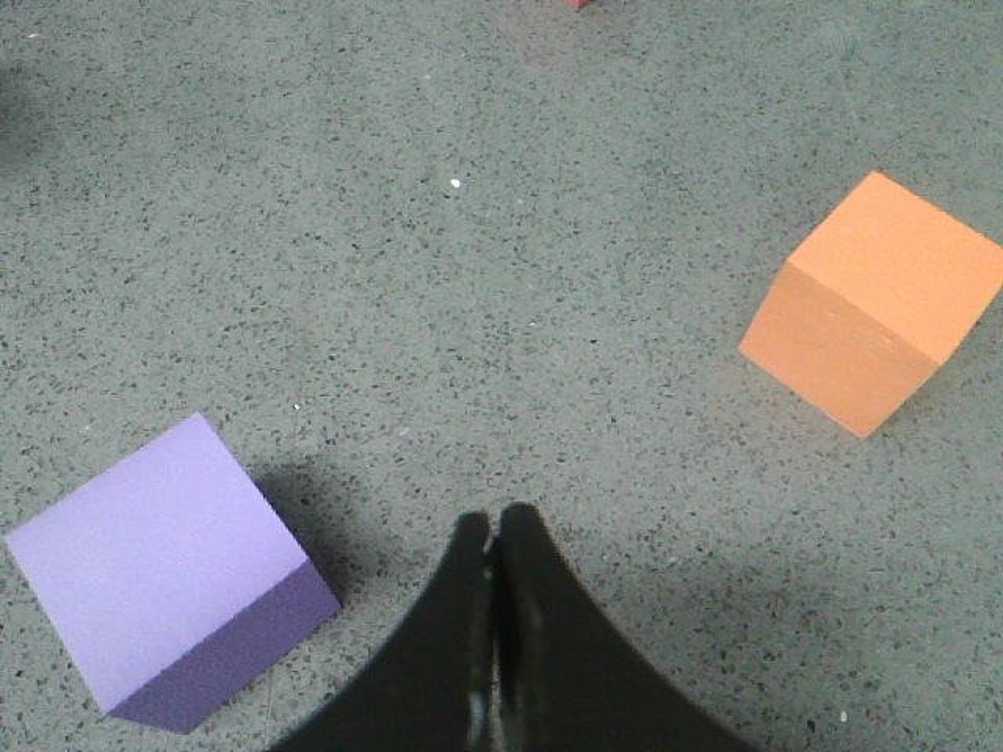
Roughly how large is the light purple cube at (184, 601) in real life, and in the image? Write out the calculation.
True size: about 7.9 cm
Edges: (101, 476), (241, 686)
Size in pixels = sqrt((241 - 101)^2 + (686 - 476)^2) = 252 px
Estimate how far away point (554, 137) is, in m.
0.381
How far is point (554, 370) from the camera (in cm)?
31.5
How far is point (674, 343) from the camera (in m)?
0.323
